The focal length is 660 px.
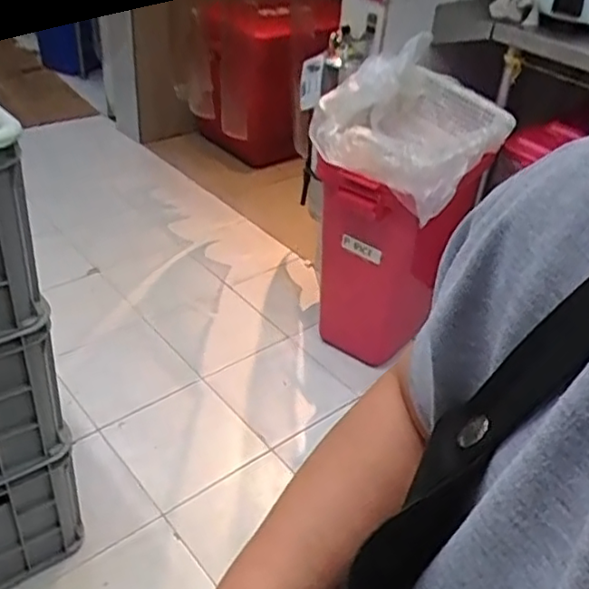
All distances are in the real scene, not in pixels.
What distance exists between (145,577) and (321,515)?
110.1 cm

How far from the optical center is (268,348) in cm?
194.6

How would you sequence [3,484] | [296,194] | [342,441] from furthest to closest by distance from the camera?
1. [296,194]
2. [3,484]
3. [342,441]

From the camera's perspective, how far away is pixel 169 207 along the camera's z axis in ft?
8.83

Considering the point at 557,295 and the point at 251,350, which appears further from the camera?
the point at 251,350

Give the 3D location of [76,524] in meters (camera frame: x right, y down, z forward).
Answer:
(-0.450, 0.475, 1.362)

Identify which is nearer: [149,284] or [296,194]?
[149,284]

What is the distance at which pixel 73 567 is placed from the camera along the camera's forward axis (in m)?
1.35

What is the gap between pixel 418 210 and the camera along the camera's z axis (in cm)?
144.6

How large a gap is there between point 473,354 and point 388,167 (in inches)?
47.38

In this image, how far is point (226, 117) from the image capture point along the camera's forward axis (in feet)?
6.30

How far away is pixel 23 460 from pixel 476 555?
3.617ft

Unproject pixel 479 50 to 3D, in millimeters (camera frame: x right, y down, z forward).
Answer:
(469, -618, 1665)

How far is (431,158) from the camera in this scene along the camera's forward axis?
4.880 feet

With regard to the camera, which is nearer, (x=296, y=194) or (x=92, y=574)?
(x=92, y=574)

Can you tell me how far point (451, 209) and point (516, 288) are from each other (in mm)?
1289

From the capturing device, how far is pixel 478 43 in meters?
1.65

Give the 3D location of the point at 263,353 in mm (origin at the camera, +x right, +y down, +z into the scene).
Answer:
(-91, 173, 1922)

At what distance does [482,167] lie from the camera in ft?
5.34

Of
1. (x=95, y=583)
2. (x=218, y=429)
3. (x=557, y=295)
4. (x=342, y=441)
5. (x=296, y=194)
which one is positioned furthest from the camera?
(x=296, y=194)

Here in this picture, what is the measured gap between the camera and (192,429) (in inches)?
67.15

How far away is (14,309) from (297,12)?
1544mm

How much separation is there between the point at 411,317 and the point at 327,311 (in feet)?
0.94
